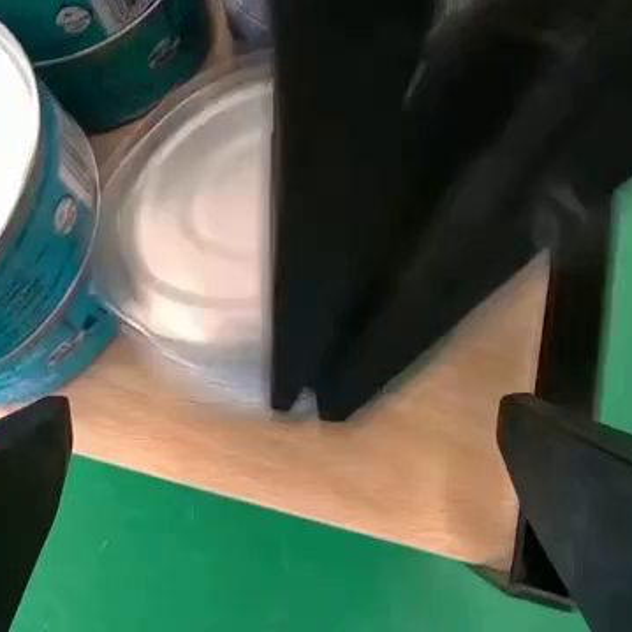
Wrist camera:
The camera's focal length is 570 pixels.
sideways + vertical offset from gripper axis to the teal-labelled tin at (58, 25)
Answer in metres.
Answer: Left 0.055 m; up 0.077 m.
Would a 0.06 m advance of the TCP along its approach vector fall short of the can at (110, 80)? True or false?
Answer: True.
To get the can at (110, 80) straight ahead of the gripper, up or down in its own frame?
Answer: Up.
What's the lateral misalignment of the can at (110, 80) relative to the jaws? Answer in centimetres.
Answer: Left 4.7 cm.
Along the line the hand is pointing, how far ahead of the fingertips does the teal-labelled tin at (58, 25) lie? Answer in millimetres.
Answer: Approximately 62 mm.
